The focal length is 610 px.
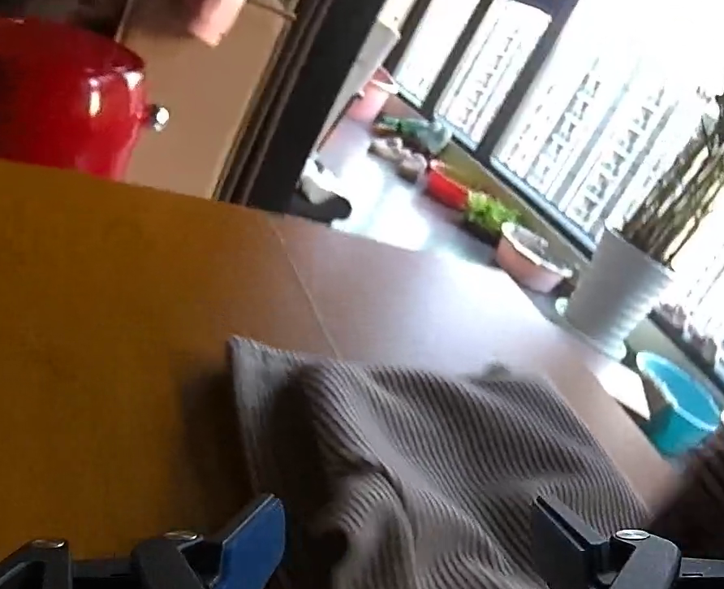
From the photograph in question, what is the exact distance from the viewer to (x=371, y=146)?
3.162 metres

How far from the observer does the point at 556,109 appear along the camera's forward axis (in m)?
2.876

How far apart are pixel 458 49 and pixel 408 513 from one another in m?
3.756

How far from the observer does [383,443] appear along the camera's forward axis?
0.789 feet

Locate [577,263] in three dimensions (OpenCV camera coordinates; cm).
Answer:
(91.7, -14.5, 250.4)

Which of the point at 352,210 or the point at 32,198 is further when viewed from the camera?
the point at 352,210

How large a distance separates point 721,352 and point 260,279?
2111mm

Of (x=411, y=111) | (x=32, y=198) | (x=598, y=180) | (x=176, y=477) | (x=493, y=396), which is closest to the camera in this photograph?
(x=176, y=477)

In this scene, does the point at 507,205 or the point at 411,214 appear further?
the point at 507,205

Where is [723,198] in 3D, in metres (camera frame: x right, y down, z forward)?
(1.254, -0.368, 1.859)

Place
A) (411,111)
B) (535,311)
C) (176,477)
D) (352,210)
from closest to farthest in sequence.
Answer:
(176,477) → (535,311) → (352,210) → (411,111)

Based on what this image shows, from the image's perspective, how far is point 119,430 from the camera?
0.780 feet

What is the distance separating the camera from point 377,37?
1.761 m

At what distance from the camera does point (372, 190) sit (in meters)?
2.570

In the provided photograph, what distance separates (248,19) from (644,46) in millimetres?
2302

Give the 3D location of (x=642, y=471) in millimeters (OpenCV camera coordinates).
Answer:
(206, 127, 403)

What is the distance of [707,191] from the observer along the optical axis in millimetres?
1803

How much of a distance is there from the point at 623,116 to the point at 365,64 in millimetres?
1386

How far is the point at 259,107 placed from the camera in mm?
1107

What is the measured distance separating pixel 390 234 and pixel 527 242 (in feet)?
2.183

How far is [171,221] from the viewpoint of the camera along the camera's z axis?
1.322 feet

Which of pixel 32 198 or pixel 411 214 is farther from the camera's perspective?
pixel 411 214

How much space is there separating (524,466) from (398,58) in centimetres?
419.8
